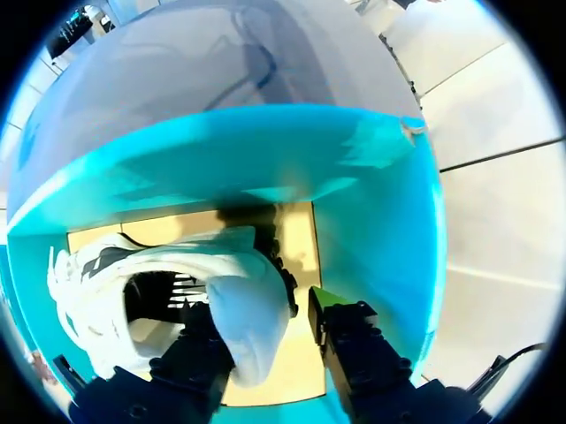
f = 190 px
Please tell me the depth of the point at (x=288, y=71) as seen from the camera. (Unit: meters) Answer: 0.189 meters from the camera.
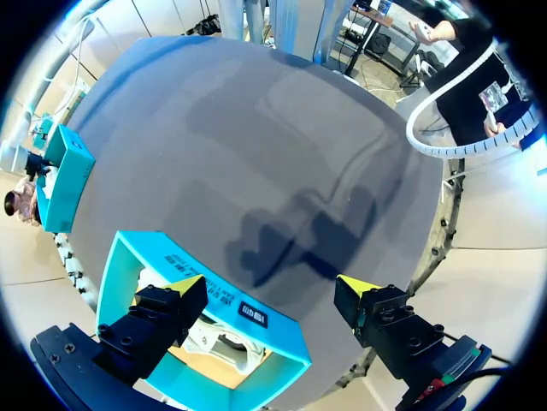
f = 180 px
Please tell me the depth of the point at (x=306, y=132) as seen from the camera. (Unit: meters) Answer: 0.387 meters from the camera.
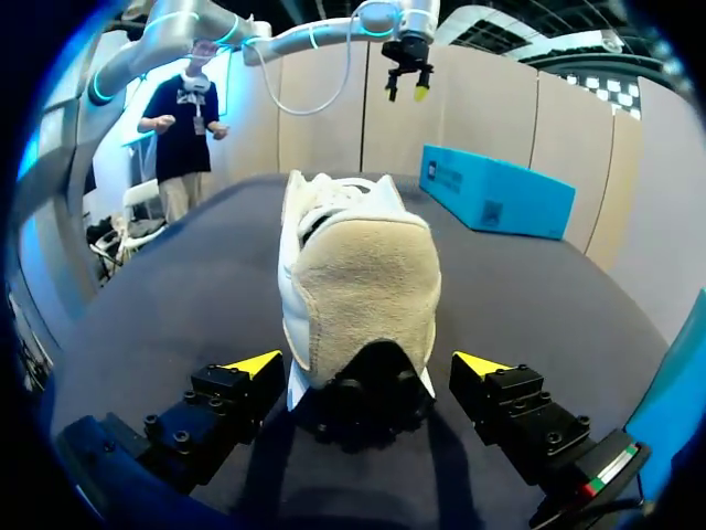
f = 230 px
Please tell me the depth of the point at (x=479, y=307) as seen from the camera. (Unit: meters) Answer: 0.222 meters from the camera.
